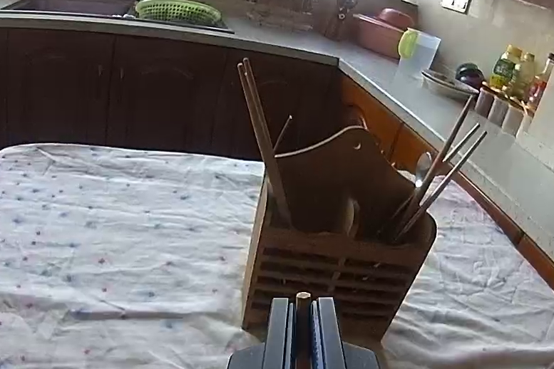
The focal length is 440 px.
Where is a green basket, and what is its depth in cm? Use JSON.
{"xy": [151, 9], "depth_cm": 126.5}
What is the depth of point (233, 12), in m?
1.67
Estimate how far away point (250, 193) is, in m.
0.59
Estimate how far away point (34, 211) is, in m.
0.44
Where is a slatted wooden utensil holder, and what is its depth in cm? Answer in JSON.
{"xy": [368, 276], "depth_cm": 37.4}
